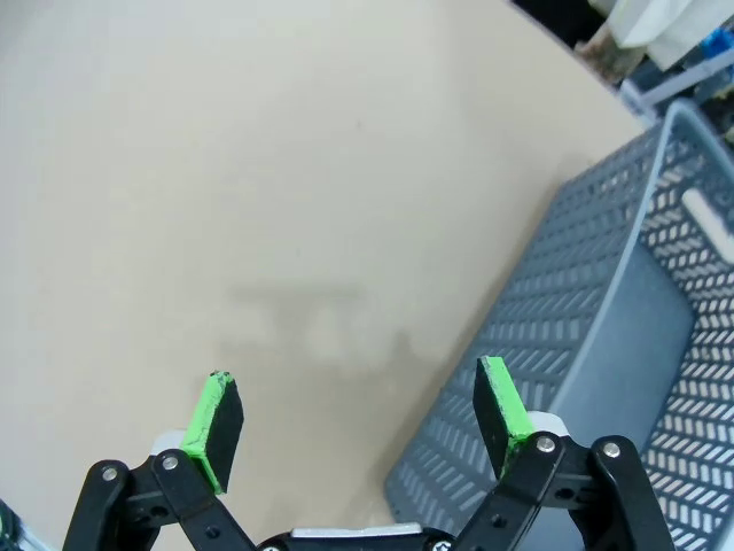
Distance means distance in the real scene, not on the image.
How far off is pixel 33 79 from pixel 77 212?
136 mm

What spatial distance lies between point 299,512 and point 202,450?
0.586 feet

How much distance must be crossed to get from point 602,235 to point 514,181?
0.367 ft

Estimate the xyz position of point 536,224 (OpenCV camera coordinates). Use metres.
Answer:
(0.126, -0.045, 0.294)

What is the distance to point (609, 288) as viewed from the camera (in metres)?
0.160

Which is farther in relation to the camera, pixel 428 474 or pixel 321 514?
pixel 321 514

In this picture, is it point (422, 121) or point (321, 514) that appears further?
point (422, 121)

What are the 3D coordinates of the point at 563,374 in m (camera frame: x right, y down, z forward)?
(0.079, 0.036, 0.155)

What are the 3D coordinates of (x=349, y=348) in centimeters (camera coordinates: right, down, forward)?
(-1.1, 3.9, 26.1)

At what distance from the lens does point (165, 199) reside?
0.246 m

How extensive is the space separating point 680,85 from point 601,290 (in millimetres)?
1718

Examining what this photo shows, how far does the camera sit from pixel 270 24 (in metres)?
0.266

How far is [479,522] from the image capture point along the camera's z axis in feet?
0.242

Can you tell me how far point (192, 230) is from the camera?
248mm

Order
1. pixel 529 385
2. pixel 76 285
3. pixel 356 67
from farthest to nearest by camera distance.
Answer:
pixel 356 67 → pixel 76 285 → pixel 529 385

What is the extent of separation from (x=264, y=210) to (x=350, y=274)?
0.223 feet

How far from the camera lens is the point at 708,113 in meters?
1.213

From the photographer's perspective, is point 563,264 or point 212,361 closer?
point 563,264

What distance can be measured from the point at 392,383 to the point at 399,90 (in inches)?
8.06

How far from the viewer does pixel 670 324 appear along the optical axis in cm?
31.2

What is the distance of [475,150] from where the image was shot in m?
0.289

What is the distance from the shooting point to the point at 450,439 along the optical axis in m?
0.214

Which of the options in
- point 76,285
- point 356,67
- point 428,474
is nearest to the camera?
point 428,474
